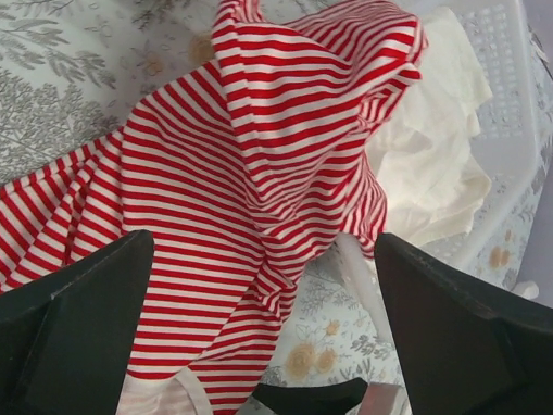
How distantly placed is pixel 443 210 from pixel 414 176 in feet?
0.183

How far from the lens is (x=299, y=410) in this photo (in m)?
0.390

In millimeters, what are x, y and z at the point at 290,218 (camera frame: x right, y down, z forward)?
(10, 8, 313)

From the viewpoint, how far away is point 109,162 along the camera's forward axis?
0.931 feet

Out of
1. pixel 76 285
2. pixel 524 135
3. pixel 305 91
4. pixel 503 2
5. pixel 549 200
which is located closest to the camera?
pixel 76 285

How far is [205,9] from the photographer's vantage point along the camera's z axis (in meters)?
0.343

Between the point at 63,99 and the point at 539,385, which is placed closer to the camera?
the point at 539,385

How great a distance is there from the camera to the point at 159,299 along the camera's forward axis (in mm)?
316

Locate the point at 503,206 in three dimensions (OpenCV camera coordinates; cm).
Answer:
(26.2, -0.1, 49.6)

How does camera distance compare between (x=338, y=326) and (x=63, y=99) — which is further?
(x=338, y=326)

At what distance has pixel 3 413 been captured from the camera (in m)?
0.069

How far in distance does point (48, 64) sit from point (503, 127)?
51.2 centimetres

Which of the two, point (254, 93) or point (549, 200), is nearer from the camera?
point (254, 93)

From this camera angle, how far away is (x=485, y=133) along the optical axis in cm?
55.3

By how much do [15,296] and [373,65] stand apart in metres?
0.200

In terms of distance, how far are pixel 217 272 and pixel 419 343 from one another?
241mm

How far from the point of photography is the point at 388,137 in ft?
1.449

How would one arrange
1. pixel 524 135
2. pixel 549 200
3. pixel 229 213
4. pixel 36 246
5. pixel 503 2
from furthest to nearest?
pixel 549 200 → pixel 524 135 → pixel 503 2 → pixel 229 213 → pixel 36 246

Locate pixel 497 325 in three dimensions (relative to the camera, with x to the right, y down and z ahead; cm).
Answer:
(3.8, 2.0, 7.4)

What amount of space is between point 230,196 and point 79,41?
0.151m

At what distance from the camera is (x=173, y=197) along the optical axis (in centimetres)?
30.3

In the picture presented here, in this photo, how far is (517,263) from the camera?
2.622 ft

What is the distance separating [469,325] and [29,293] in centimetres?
9.0
